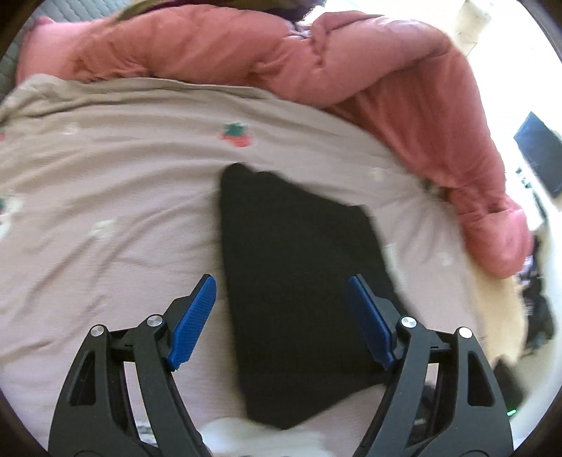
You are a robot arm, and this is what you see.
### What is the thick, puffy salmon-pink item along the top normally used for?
Keeping warm in bed

### Camera-to-spot at pixel (387, 214) range?
Around 13.8 inches

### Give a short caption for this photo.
Gripper reaching towards dark cloth

### Looking at this photo, what's the depth of the bulky salmon-pink quilt at (386, 70)?
Around 12.6 inches

### So how far is the pale pink printed bed sheet at (105, 175) from the bulky salmon-pink quilt at (386, 70)?
Around 20.4 inches

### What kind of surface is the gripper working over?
It is working over a bed covered with a pale printed sheet.

